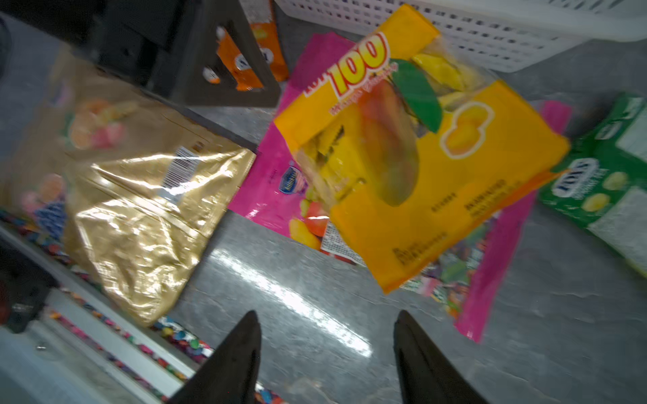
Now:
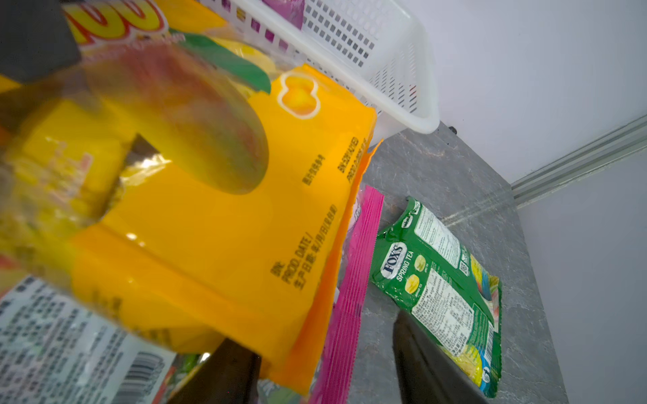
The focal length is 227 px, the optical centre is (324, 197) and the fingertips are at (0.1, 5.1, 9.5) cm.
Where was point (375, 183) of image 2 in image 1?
[562, 86]
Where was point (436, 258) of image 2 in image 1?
[644, 173]
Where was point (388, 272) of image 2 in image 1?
[561, 190]
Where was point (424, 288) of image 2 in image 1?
[613, 207]
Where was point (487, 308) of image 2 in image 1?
out of view
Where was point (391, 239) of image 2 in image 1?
[575, 154]
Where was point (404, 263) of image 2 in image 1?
[589, 181]
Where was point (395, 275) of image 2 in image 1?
[571, 194]
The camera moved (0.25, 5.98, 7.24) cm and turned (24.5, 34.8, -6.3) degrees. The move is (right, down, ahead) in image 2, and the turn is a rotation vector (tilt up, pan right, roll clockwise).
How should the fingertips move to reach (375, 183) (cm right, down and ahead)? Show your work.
Match in image 1: (562, 86)
Lens distortion: small, but non-square pixels can throw off triangulation
Estimated depth ≈ 28.8 cm
Right of the camera ≈ 6.6 cm
Down from the camera ≈ -1.6 cm
Offset = (right, down, depth) − fingertips = (6.6, -1.6, 28.8) − (0.1, 5.1, 9.5) = (6.5, -6.7, 19.3) cm
Between the fingers? no
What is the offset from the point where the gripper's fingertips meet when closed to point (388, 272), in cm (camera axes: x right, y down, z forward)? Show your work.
Match in image 1: (561, 190)
Lens distortion: small, but non-square pixels can throw off triangulation
Estimated depth ≈ 21.4 cm
Right of the camera ≈ 6.0 cm
Down from the camera ≈ 6.6 cm
Offset = (right, down, depth) − fingertips = (6.0, 6.6, 21.4) − (0.1, 5.1, 9.5) = (5.9, 1.5, 11.9) cm
Between the fingers? no
